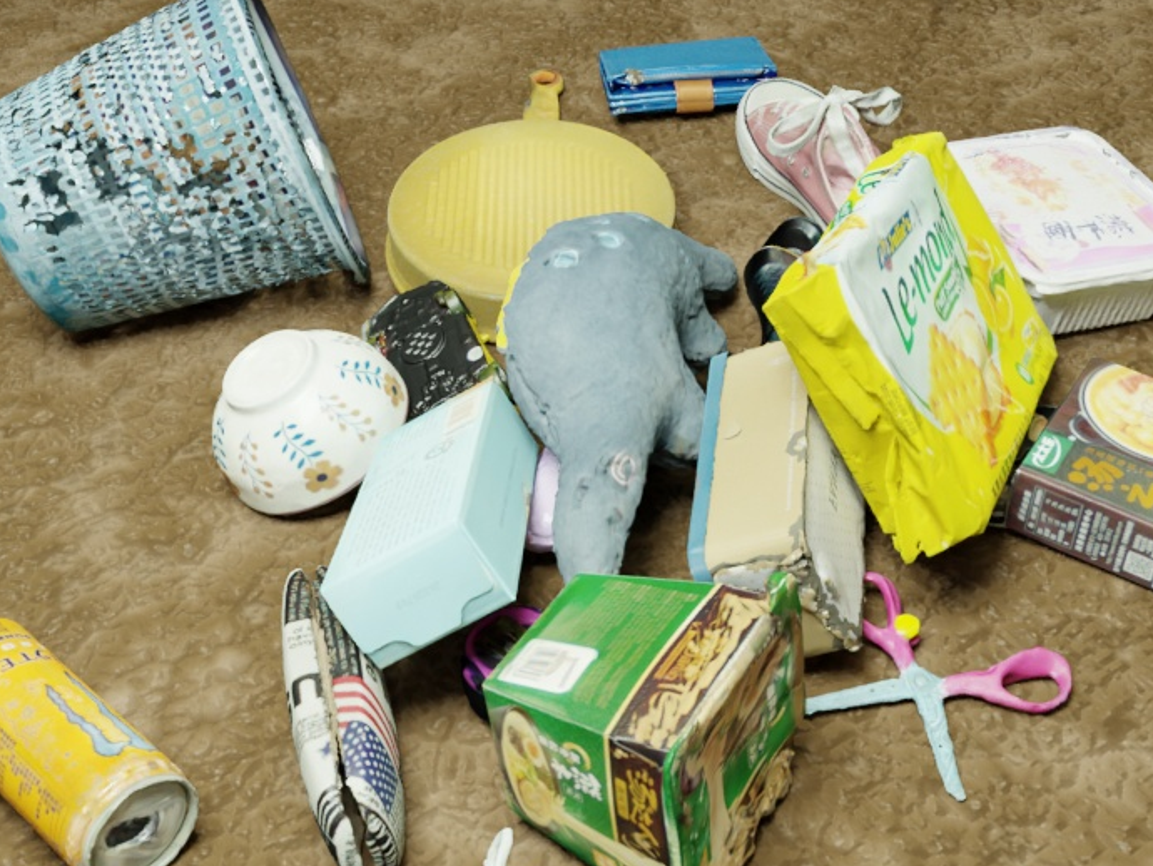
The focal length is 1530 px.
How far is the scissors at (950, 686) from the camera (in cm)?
72.8
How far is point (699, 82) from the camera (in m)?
1.191
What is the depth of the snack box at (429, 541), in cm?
75.5
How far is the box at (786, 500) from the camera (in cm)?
77.7
